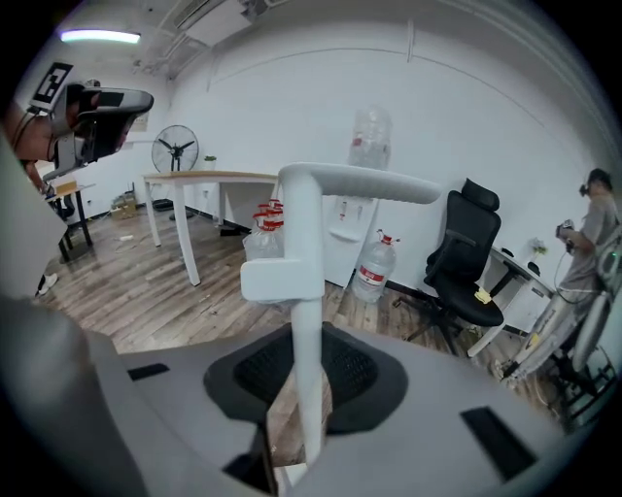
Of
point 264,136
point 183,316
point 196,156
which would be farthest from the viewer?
point 196,156

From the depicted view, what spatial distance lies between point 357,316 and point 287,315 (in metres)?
0.47

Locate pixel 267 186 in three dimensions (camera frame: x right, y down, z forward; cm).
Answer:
(-43.4, -68.1, 141.6)

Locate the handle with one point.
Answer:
[303,290]

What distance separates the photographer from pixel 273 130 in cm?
117.1

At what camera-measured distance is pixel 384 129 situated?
71.0 cm

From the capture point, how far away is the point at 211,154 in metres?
1.58

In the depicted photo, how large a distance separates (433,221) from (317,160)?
3.564 feet

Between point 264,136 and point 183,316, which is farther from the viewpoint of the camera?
point 264,136

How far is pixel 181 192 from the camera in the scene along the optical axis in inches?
23.55

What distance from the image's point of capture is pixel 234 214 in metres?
1.75

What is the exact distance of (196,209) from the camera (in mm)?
2052

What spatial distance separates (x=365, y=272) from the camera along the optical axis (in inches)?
41.54

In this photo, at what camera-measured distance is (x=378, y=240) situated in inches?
46.61

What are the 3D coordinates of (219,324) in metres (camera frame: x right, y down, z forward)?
(-0.497, 0.397, 0.686)

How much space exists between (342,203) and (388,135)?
1.844 feet

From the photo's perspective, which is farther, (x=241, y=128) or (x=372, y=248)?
(x=241, y=128)

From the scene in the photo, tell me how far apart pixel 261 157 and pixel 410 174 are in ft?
4.53
